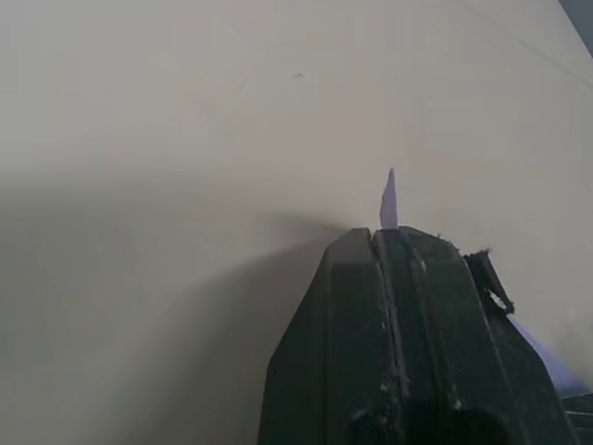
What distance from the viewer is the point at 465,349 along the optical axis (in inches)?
2.34

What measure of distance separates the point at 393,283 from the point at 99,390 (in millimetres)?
42

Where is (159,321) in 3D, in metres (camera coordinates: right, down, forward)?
(-0.021, 0.015, 0.083)

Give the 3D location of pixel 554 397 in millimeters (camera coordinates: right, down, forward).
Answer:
(29, 20, 58)

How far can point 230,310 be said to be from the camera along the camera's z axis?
9.1 cm

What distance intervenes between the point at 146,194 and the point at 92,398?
1.38 inches

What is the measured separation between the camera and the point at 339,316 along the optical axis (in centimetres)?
6.4

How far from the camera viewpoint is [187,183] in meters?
0.100

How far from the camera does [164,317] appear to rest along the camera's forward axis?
3.29 inches

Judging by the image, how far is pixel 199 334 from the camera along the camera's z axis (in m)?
0.085

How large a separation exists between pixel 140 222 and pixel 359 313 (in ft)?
0.145

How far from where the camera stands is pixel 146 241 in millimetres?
89

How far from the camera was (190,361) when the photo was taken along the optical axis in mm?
82

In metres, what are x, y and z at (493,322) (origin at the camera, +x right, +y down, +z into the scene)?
(0.025, 0.013, 0.066)

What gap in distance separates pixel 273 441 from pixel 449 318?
0.024 meters

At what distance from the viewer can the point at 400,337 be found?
62 millimetres
